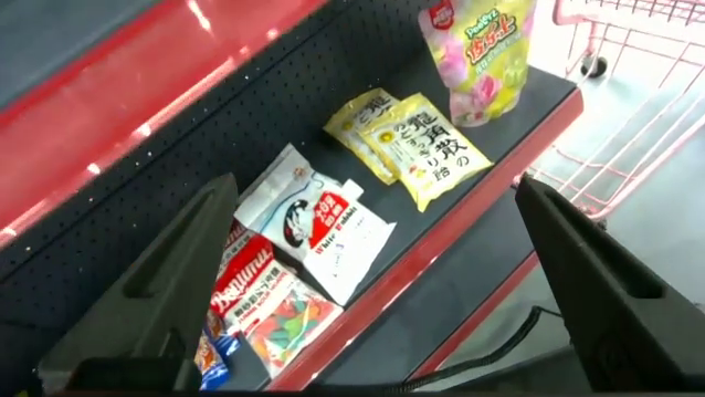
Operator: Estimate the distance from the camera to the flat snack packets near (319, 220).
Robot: Roughly 21.0 inches.
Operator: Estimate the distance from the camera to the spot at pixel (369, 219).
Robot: Roughly 21.0 inches.
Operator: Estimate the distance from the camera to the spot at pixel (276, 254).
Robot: Roughly 21.8 inches.
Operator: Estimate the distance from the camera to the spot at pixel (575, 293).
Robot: Roughly 3.8 inches.
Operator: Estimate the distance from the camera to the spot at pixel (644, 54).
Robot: Roughly 44.4 inches.
